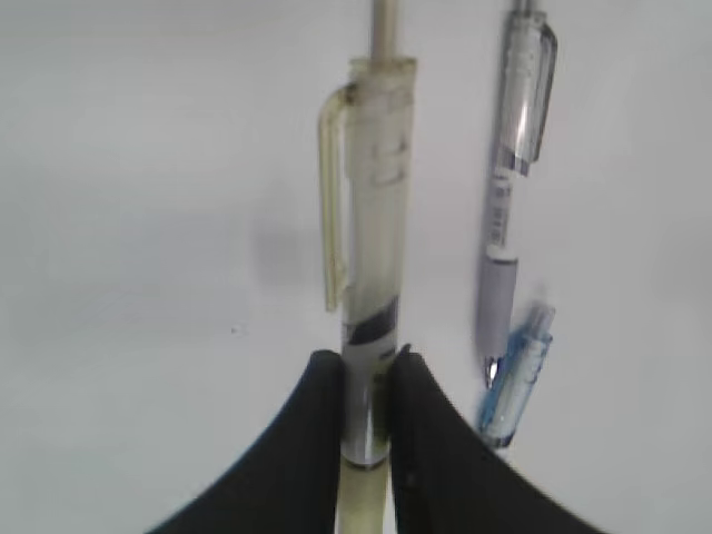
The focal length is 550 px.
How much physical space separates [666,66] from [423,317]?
0.123 meters

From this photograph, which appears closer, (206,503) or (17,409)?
(206,503)

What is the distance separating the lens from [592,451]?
24.3cm

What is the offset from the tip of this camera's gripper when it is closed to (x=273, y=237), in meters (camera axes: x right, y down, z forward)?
(-0.032, -0.036, 0.074)

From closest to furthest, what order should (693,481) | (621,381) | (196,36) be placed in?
(196,36) < (621,381) < (693,481)

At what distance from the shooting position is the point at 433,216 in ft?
0.653

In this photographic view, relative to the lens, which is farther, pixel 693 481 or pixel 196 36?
pixel 693 481

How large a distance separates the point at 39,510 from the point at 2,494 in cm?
1.5

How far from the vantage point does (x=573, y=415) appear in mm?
236

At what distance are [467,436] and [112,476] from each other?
18.6cm

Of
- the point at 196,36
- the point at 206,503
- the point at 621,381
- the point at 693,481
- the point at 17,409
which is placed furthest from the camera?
the point at 693,481

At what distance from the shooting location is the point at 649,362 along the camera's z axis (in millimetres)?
231

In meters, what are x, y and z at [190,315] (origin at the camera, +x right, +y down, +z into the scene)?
(-0.060, 0.025, 0.201)

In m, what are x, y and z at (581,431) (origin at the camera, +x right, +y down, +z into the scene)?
(0.097, 0.079, 0.239)

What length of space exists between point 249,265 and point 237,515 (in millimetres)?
137

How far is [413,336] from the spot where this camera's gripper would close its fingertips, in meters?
0.096

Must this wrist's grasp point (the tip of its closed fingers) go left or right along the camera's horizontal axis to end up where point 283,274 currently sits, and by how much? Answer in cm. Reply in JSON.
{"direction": "left", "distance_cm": 2.9}

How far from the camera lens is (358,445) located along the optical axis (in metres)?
0.118

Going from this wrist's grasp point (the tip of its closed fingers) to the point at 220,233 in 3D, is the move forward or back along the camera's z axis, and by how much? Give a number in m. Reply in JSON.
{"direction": "forward", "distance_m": 0.072}

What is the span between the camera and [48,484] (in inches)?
8.53

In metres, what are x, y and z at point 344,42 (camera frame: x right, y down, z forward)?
(-0.004, -0.066, 0.176)

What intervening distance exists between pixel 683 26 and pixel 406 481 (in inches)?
7.11

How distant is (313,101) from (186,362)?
107mm

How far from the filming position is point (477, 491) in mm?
70

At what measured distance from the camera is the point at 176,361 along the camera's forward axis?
0.676 feet

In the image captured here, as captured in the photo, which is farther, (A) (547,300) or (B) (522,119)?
(A) (547,300)

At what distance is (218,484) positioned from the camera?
0.072m
